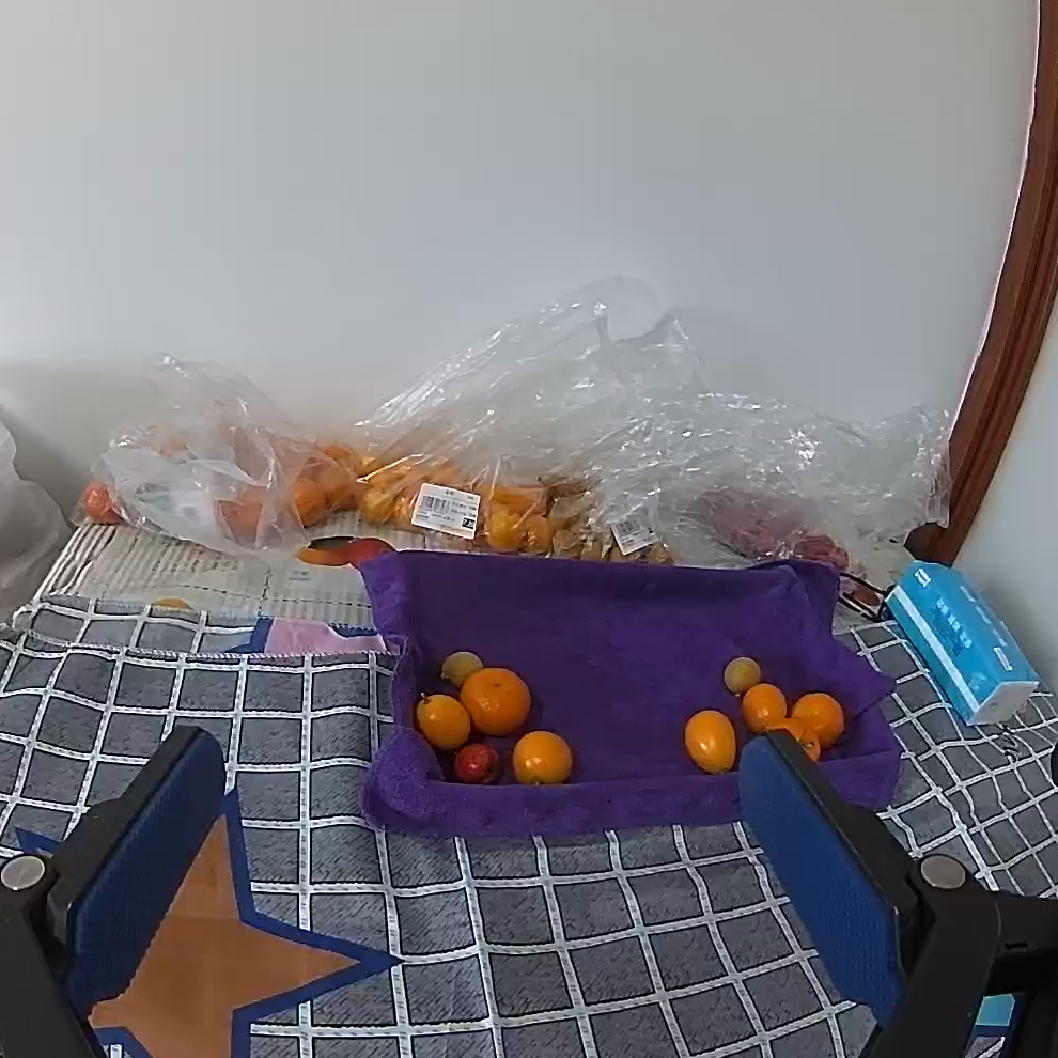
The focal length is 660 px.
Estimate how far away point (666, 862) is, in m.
0.327
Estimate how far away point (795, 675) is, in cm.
46.0
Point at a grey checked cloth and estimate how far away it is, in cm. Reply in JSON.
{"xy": [615, 1015], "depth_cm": 24.2}
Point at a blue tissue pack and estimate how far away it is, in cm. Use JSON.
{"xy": [971, 654], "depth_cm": 43.2}
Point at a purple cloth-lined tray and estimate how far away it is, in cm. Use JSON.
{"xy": [621, 654], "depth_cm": 46.1}
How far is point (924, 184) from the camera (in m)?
0.500
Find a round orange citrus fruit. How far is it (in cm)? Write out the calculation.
Position in the image: (496, 697)
Edge pixels: (469, 715), (526, 685)
Size in the image = √((526 - 469)² + (715 - 685)²) = 64 px
Real size ≈ 3.7 cm
Distance = focal length × real size / size in the image = 660 × 3.7 / 64 = 38.2 cm
